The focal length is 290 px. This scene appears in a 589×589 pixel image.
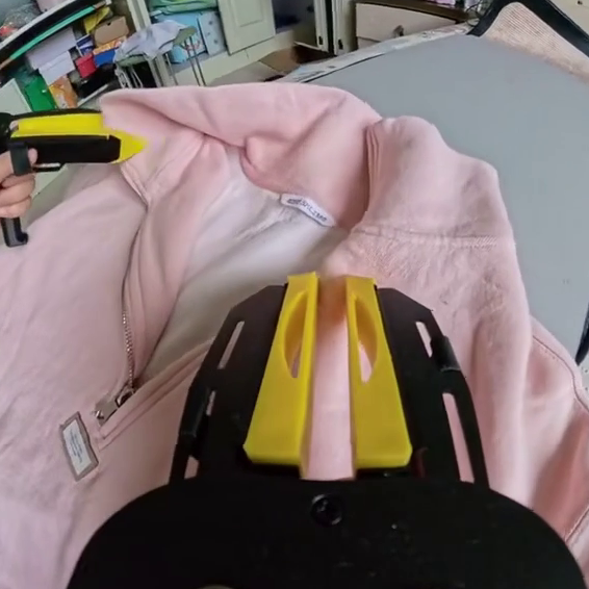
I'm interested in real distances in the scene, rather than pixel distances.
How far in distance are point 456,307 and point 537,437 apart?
0.094 m

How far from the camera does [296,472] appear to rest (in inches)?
2.37

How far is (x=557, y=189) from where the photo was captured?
22.1cm

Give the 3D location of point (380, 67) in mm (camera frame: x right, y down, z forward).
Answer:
(143, -411, 419)

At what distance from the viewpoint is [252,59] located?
5.401ft

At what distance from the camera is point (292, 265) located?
0.199m

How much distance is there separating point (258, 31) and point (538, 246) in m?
2.214

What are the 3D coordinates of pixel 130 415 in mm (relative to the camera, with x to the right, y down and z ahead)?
(-104, 75, 162)

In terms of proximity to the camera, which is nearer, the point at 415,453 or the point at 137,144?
the point at 415,453

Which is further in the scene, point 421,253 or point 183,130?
point 183,130

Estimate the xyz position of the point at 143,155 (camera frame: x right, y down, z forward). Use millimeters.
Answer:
(-139, -122, 231)

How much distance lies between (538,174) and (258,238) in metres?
0.310

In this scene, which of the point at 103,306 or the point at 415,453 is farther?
the point at 103,306

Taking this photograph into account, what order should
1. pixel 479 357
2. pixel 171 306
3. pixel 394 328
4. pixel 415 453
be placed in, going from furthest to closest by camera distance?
pixel 171 306, pixel 479 357, pixel 394 328, pixel 415 453

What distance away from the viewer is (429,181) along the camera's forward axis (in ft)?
0.557

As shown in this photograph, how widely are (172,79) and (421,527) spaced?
2.116 m

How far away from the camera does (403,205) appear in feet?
0.555

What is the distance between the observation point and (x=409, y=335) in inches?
3.40

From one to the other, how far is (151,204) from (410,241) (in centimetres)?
21.8

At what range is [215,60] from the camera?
5.035 ft

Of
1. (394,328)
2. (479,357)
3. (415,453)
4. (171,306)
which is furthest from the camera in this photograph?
(171,306)

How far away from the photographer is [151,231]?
0.228 metres

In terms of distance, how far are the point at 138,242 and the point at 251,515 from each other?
234mm
